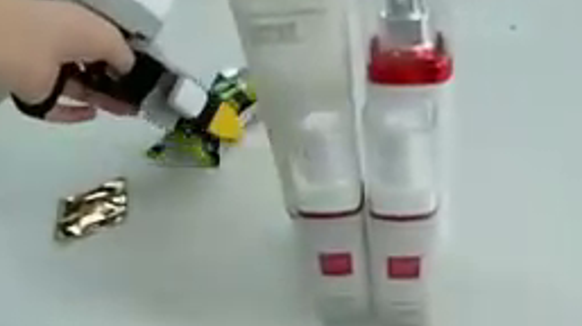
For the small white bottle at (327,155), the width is 2.7 cm.
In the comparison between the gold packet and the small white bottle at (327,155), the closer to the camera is the small white bottle.
